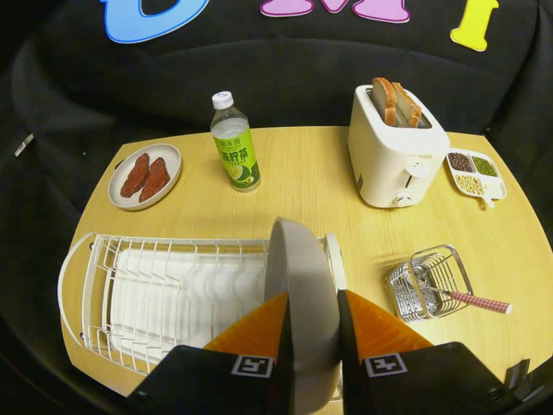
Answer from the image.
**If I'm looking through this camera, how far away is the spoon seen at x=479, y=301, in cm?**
16.5 cm.

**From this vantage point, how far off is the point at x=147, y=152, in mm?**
547 mm.

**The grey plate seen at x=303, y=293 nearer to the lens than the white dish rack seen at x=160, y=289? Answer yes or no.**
Yes.

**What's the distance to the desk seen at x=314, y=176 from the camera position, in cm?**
47.0 cm.

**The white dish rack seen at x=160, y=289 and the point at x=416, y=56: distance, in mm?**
802 mm.

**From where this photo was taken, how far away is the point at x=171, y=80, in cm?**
48.2 cm.

